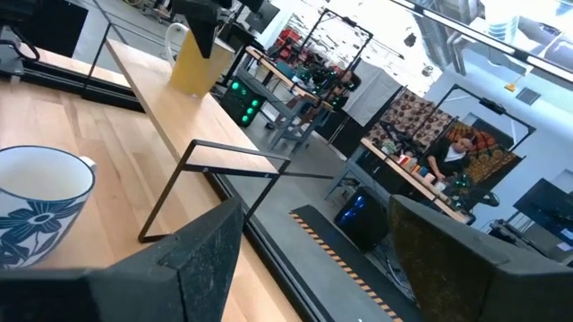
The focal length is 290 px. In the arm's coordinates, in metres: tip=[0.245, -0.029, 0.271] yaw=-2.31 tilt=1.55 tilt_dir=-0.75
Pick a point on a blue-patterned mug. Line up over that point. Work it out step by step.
Blue-patterned mug: at (47, 177)
Where the gripper would land: below the image
Gap right in the image ≈ -0.178 m
Gap up in the image ≈ 0.170 m
Image right, in the arm's axes = (cos(yaw), sin(yaw)) = (cos(-2.31), sin(-2.31)) = (-0.674, -0.739)
Image up, in the arm's axes = (-sin(yaw), cos(yaw)) = (0.739, -0.674)
Move = gap right × image right + gap up × image up = -0.178 × (-0.674, -0.739) + 0.170 × (0.739, -0.674) = (0.246, 0.017) m
Target = tip + move = (0.245, -0.029) + (0.246, 0.017) = (0.491, -0.012) m
Length of the move = √(0.246² + 0.017²) = 0.247 m
Lined up before moving (within 0.02 m)? 0.247 ≥ 0.02, so no
